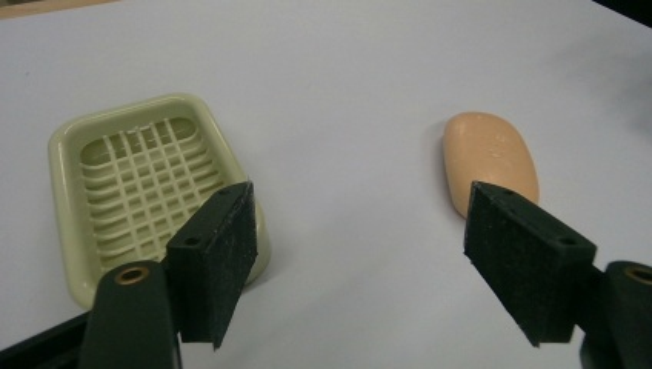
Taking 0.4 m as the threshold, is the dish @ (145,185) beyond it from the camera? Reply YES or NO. NO
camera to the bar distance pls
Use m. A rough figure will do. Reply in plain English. Estimated at 0.21 m.
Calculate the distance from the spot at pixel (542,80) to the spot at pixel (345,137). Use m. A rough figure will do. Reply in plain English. I'd say 0.21 m.
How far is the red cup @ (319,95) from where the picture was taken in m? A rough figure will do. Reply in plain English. I don't see a red cup.
